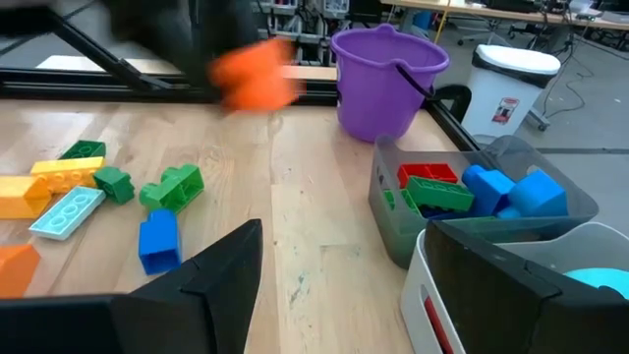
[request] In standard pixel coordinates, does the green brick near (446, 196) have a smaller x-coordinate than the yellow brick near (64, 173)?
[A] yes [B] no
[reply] [B]
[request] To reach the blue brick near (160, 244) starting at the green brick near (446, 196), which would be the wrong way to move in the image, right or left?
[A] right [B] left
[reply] [A]
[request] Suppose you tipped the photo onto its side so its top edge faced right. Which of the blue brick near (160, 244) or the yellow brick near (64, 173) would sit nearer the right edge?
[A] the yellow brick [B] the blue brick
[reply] [A]
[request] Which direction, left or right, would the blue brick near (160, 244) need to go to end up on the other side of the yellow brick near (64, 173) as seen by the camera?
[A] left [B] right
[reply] [A]
